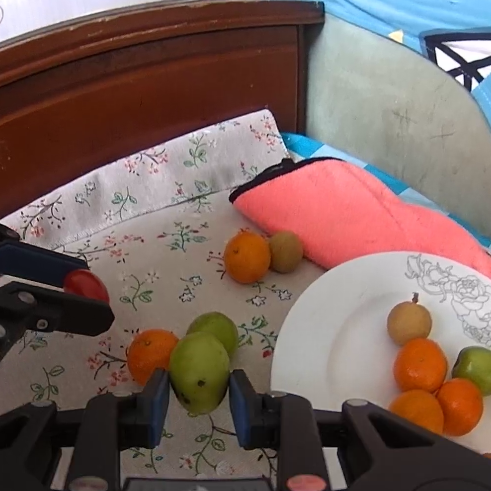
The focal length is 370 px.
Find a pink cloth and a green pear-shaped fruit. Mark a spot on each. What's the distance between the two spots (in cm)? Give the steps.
Pink cloth: at (344, 215), depth: about 26.0 cm
Green pear-shaped fruit: at (200, 359), depth: about 14.0 cm
Difference across the image: about 13.8 cm
Depth difference = 26.0 - 14.0 = 12.0 cm
Distance = sqrt(difference across the image^2 + depth difference^2) = sqrt(13.8^2 + 12.0^2) = 18.3 cm
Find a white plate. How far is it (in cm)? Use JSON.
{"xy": [335, 352], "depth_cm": 19.7}
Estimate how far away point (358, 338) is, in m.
0.20
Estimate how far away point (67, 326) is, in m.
0.15
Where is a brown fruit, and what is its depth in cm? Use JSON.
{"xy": [410, 318], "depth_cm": 18.3}
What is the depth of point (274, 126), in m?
0.38
